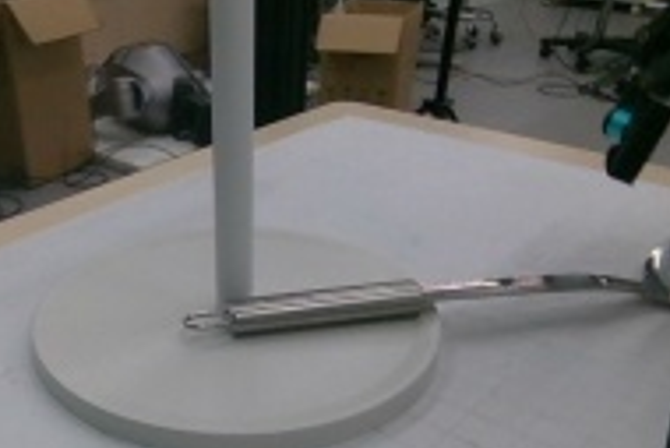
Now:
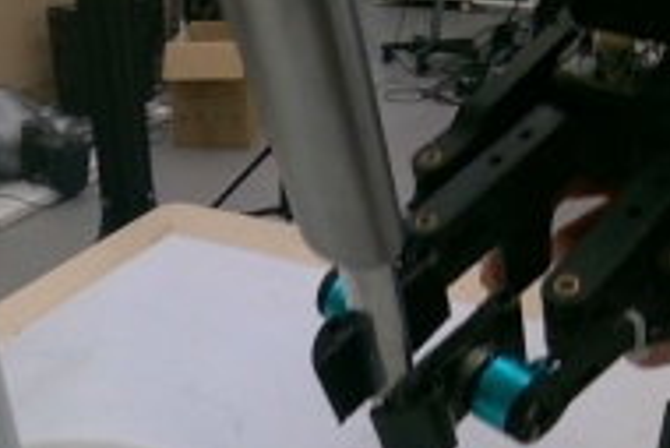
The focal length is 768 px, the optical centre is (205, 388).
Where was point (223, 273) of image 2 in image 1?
[397, 142]
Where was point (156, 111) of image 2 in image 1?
[307, 83]
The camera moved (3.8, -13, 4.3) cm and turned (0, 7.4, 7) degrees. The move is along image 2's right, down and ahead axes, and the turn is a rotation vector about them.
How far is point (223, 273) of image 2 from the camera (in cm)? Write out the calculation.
Same point in image 1: (397, 142)
Lens distortion: small
With the camera's turn undone = (397, 142) rotated by (0, -7.4, -7) degrees = (264, 132)
Parallax in y = 132 - 273 = -141 px
Pixels from centre = 132 - 388 = -256 px
Depth = (focal length × move down - pixels from centre × move ahead) / parallax = (768 × (-13) - (-256) × 4.3) / (-141) = (-9984 - (-1100.8)) / (-141) = -8883.2 / (-141) = 63.0 cm
